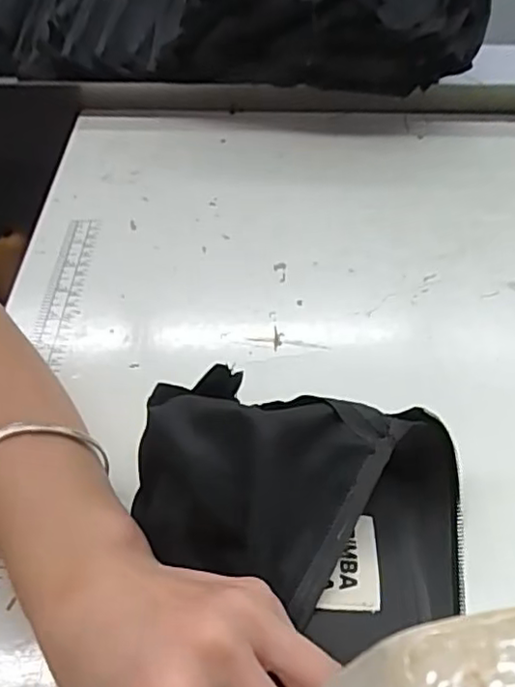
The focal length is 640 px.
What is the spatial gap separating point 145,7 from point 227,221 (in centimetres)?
31.8

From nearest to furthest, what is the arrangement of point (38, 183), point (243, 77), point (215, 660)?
point (215, 660)
point (243, 77)
point (38, 183)

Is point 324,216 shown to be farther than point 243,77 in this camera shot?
No

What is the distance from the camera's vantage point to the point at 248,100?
57.0 centimetres

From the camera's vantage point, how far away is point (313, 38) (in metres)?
0.50

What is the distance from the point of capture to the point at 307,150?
540mm

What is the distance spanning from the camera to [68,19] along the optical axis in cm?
59.6

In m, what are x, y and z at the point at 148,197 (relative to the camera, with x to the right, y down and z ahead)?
(-0.079, -0.106, 0.486)

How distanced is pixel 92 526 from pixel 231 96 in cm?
42.5

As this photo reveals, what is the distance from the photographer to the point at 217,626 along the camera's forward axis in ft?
0.64

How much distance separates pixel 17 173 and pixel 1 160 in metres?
0.02

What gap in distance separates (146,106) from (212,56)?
7.8cm

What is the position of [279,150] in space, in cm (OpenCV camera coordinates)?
(2.0, -15.7, 53.7)

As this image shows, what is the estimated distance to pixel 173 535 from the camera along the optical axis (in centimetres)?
26.0

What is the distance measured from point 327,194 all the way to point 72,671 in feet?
1.21

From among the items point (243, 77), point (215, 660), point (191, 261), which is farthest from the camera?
point (243, 77)

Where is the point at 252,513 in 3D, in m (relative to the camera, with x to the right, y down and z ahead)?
(-0.002, 0.068, 0.248)

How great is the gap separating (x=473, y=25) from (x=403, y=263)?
266 mm

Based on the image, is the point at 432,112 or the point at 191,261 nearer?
the point at 191,261

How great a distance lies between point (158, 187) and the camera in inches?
19.23

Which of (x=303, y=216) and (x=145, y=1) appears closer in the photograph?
(x=303, y=216)

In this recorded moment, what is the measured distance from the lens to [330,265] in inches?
17.02

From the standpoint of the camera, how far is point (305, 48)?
0.50 m
